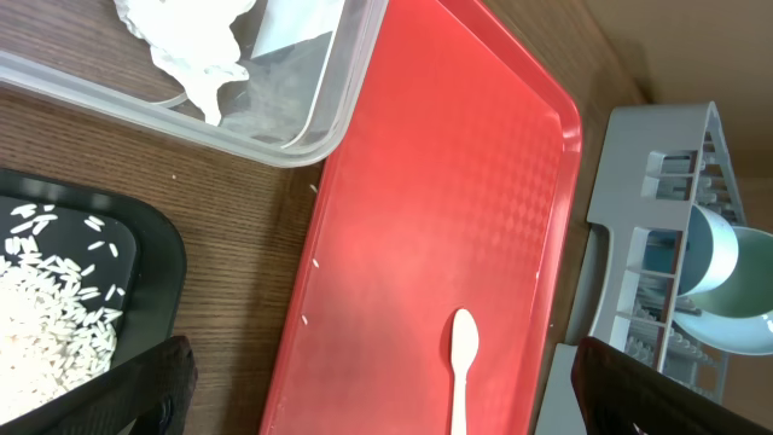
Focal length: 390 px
Sideways distance, fingertips to the red tray at (439,228)?
Options: right: 4 cm | left: 4 cm
Answer: right: 4 cm
How much more must the gripper move forward for its fingers to be level with the black tray at (149,266)?
Options: 7 cm | 2 cm | 4 cm
Answer: 7 cm
How much approach distance remains between the fingertips and the red tray at (439,228)?
Options: 8 cm | 19 cm | 12 cm
Answer: 19 cm
